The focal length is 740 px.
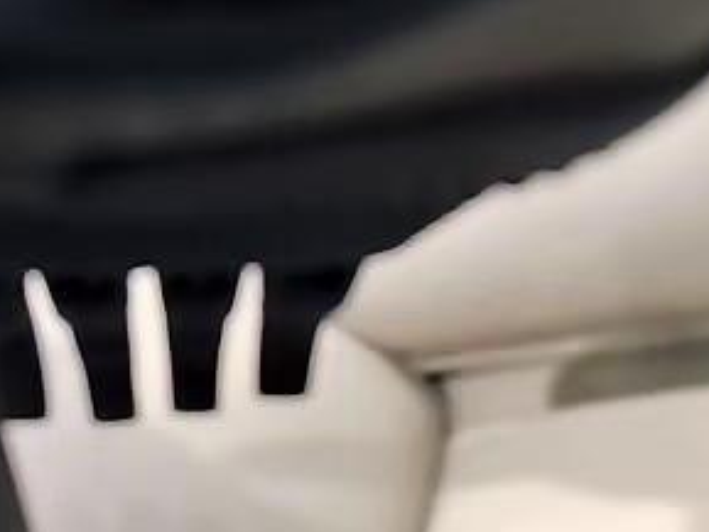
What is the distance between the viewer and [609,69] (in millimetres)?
64

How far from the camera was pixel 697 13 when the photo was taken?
6.4 cm

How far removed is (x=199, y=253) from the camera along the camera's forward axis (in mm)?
68

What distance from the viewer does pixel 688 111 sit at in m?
0.260

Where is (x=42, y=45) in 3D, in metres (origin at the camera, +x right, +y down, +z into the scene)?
(-0.020, -0.014, 0.047)

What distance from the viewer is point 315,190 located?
0.216 feet

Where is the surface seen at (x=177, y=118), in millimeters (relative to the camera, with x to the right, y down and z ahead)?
(-12, -10, 53)

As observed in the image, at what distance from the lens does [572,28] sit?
6.0 cm

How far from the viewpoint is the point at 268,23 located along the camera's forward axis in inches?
2.03

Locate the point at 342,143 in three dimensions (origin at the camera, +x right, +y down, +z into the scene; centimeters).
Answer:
(-0.1, -0.9, 6.2)

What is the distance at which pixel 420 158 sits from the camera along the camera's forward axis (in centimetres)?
6.7

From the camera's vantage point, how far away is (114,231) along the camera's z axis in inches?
2.44
